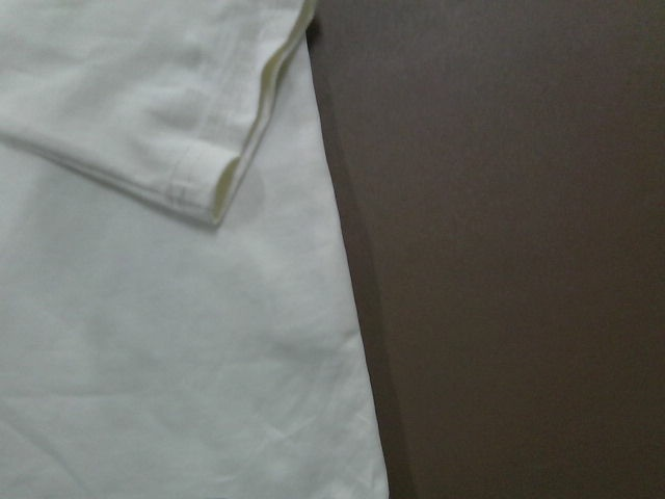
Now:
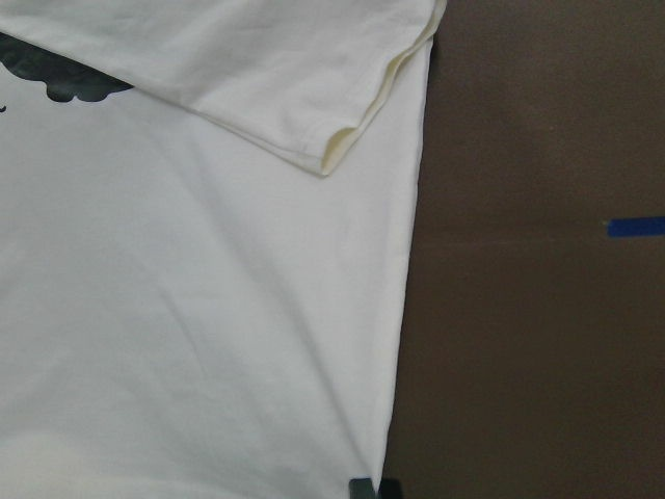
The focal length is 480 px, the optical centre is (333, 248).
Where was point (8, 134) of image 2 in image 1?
out of view
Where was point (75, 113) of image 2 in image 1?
out of view
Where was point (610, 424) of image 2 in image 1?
out of view
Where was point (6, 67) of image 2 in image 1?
out of view
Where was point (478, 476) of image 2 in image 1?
out of view
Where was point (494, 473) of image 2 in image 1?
out of view
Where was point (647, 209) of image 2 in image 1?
out of view
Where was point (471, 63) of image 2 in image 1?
[449, 422]
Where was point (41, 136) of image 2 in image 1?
out of view
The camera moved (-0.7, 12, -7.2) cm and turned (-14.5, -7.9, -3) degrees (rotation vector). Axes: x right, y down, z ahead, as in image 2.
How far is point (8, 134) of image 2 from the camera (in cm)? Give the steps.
Same point in image 1: out of view, so can't triangulate
Depth by eye ≈ 32.4 cm
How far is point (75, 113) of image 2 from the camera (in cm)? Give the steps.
Same point in image 1: out of view, so can't triangulate
Depth by eye ≈ 31.2 cm
